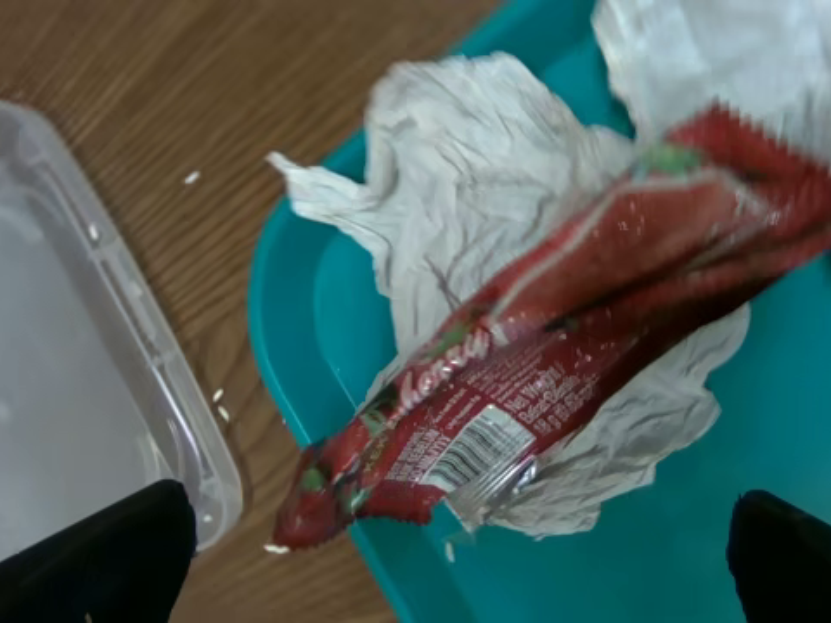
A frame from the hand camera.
How far must the end effector travel sideways and vertically to aim directly at the red snack wrapper near (726, 208)?
Options: left: 51 mm / up: 43 mm | right: 51 mm / down: 43 mm | right: 51 mm / up: 43 mm | left: 51 mm / down: 43 mm
right: 51 mm / up: 43 mm
how much further forward from the gripper tips to the red snack wrapper near (726, 208)
Options: 71 mm | 36 mm
36 mm
